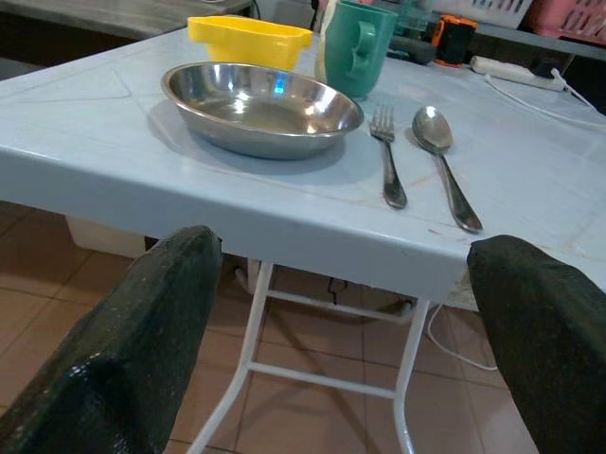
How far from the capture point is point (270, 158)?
0.282 m

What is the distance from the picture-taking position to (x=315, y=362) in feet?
3.161

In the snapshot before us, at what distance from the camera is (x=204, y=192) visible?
0.760ft

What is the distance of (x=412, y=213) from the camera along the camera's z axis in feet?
0.854

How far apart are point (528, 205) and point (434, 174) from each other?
0.255 feet

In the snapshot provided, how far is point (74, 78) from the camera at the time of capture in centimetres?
35.1

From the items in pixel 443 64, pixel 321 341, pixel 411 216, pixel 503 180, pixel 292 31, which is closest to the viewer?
pixel 411 216

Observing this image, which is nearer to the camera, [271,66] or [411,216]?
[411,216]

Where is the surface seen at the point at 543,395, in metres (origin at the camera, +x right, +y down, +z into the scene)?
(0.044, 0.032, 0.070)

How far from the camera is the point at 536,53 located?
0.848 meters

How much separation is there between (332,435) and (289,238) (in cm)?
76.8

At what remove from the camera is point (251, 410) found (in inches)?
33.46

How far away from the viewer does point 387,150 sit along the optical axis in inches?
13.18

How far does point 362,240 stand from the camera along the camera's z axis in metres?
0.230

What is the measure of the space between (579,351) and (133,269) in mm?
79

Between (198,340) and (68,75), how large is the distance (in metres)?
0.367

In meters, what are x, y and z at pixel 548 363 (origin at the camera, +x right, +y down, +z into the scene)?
(0.043, 0.025, 0.068)

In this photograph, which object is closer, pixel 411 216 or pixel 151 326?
pixel 151 326

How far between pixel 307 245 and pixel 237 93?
19.7cm

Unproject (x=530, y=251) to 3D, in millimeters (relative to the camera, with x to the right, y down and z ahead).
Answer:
(50, 6, 85)

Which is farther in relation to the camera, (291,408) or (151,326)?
(291,408)

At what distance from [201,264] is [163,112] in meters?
0.267

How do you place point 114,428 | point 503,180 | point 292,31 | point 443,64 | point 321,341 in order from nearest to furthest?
point 114,428, point 503,180, point 292,31, point 443,64, point 321,341
